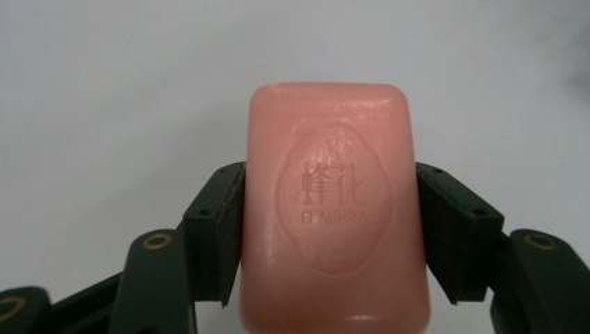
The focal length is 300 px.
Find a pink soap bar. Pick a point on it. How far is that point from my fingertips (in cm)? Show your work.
Where the fingertips would meet: pixel (320, 187), depth ~ 11.4 cm
Pink soap bar: pixel (334, 265), depth ~ 7.5 cm
Forward = object depth - fingertip depth = 7.5 - 11.4 = -3.9 cm
Right of the fingertips ~ 0.0 cm
Down from the fingertips ~ 1.7 cm
Distance = sqrt(forward**2 + right**2 + down**2) = sqrt((-3.9)**2 + 0.0**2 + 1.7**2) = 4.3 cm
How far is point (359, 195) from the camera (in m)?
0.079
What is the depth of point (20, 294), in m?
0.055
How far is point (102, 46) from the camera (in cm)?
17.1
